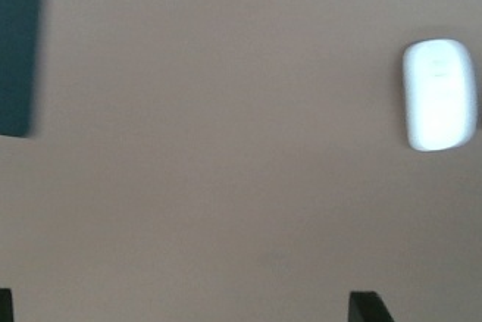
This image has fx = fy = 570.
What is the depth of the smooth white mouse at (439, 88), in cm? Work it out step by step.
Physical span ≈ 10.9 cm
Edges: (437, 40), (443, 149)
Apparent span = √((443 - 437)² + (149 - 40)²) = 109 px
Distance from the camera = focal length · physical span / apparent span = 570 · 10.9 / 109 = 57.0 cm
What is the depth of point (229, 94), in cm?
57.6
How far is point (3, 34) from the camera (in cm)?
55.4
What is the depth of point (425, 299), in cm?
63.0
